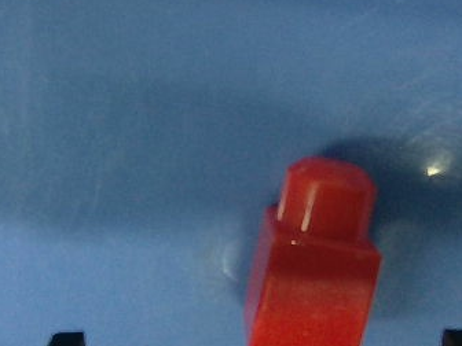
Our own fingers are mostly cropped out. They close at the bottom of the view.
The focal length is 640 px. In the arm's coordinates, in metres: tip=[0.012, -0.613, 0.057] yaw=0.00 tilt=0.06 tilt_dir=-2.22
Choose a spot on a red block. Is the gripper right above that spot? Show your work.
Red block: pixel (312, 265)
Going straight down, the gripper lands at: (263, 305)
Error right in the image ≈ 0.014 m
Error up in the image ≈ 0.012 m
Image right, in the arm's axes = (cos(yaw), sin(yaw)) = (cos(0.00), sin(0.00)) = (1.000, 0.000)
Image up, in the arm's axes = (-sin(yaw), cos(yaw)) = (0.000, 1.000)
Move = error right × image right + error up × image up = 0.014 × (1.000, 0.000) + 0.012 × (0.000, 1.000) = (0.014, 0.012) m
Target = tip + move = (0.012, -0.613) + (0.014, 0.012) = (0.026, -0.601) m
Length of the move = √(0.014² + 0.012²) = 0.018 m
Lined up (within 0.02 m)? 0.018 < 0.02, so yes
